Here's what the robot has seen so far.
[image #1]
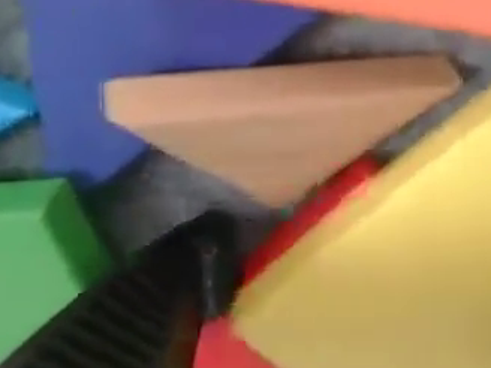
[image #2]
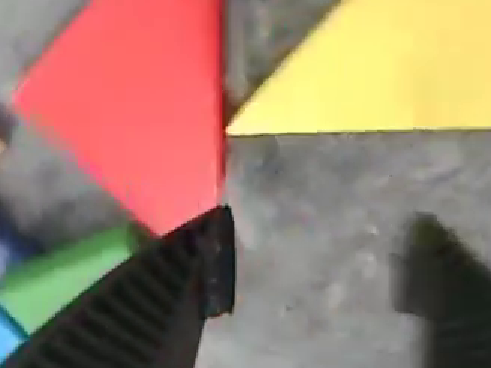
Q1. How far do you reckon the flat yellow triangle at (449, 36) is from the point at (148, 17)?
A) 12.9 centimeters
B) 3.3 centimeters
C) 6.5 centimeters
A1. C

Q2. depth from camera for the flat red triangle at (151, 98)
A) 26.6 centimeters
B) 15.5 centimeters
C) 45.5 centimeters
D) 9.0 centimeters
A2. B

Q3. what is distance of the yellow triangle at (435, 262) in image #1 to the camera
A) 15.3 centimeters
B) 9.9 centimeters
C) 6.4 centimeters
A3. B

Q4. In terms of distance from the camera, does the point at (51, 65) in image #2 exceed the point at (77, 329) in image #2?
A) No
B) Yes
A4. B

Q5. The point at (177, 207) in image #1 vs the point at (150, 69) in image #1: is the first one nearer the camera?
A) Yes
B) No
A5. B

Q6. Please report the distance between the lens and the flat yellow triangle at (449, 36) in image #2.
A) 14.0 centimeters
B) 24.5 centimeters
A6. A

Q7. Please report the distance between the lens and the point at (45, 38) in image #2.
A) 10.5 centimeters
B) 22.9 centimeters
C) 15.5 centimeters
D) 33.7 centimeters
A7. C

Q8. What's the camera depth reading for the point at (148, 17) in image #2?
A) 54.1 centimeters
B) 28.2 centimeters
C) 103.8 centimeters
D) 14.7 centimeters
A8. D

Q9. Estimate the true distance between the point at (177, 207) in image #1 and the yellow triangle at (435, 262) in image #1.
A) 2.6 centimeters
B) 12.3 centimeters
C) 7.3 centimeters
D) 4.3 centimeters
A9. D

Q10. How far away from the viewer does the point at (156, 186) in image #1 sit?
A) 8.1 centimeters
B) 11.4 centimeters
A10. B

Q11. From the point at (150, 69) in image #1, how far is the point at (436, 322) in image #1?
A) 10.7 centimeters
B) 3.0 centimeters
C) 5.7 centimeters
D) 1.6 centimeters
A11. C

